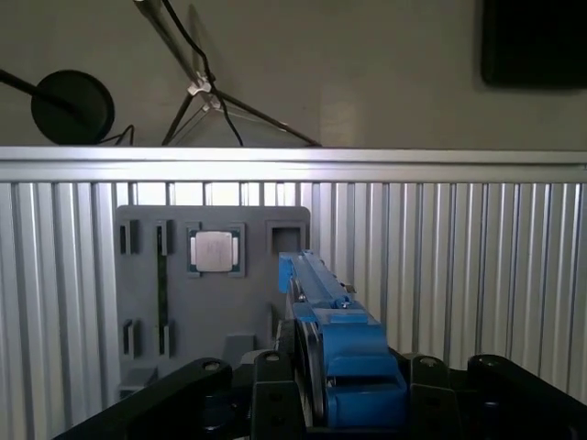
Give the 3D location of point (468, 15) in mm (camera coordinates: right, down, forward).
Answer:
(609, -730, 1247)

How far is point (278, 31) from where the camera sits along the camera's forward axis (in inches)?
46.65

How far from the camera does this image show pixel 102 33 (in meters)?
1.14

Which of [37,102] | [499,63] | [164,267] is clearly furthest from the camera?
[499,63]

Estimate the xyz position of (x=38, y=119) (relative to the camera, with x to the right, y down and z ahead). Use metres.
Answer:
(-0.795, -0.330, 1.120)

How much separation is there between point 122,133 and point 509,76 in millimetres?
1297

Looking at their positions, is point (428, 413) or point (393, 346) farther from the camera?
point (393, 346)

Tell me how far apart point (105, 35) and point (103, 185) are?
1023 millimetres

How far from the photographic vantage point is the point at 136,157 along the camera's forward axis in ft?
1.28

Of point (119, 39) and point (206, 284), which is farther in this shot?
point (119, 39)

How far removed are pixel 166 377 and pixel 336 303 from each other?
7.1cm

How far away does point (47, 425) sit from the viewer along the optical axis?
0.40 m

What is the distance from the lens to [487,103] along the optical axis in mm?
1264

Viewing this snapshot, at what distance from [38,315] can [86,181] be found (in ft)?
0.51

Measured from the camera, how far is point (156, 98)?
1.17m

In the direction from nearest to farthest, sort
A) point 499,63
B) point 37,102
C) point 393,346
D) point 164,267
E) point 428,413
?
point 428,413, point 164,267, point 393,346, point 37,102, point 499,63

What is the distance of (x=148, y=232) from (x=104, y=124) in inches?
36.88

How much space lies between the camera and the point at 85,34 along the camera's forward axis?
3.742ft

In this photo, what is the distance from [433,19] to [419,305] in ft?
3.90

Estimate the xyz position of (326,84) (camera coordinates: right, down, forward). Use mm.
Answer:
(114, -469, 1211)

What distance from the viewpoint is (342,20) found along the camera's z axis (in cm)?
120.6

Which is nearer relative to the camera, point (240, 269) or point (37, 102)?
point (240, 269)

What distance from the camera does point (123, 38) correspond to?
3.773ft
